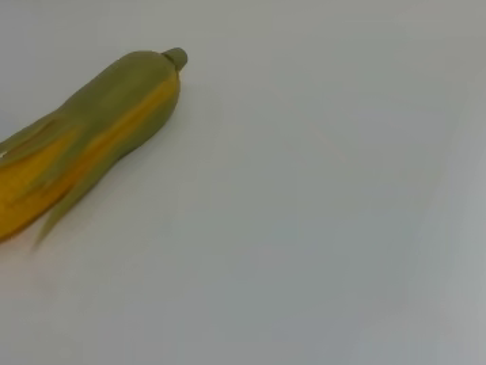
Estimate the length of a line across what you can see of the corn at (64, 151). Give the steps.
Physical span ~ 5.1 cm
Edges: (42, 118), (90, 189)
Apparent span = sqrt((90 - 42)**2 + (189 - 118)**2) = 86 px
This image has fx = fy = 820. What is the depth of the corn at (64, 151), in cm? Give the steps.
Depth = focal length * physical span / apparent span = 820 * 5.1 / 86 = 48.6 cm
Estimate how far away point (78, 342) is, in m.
0.442
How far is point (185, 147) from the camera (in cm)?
54.9
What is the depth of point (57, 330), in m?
0.447
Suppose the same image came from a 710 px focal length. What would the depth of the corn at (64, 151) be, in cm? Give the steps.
Depth = focal length * physical span / apparent span = 710 * 5.1 / 86 = 42.1 cm
